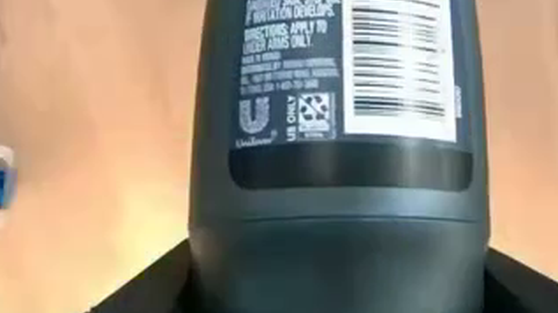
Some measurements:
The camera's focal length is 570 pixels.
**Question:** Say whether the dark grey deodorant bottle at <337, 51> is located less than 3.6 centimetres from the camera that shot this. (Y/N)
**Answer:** N

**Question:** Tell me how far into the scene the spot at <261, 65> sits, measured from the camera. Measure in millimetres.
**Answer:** It's 79 millimetres away.

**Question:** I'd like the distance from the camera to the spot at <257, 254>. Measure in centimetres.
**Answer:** I'd say 8 centimetres.

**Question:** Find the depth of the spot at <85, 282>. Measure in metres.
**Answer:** It's 0.16 metres away.

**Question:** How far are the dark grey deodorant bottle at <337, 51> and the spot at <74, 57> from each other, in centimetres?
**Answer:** Roughly 10 centimetres.

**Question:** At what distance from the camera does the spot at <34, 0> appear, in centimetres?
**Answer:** The spot at <34, 0> sits about 15 centimetres away.

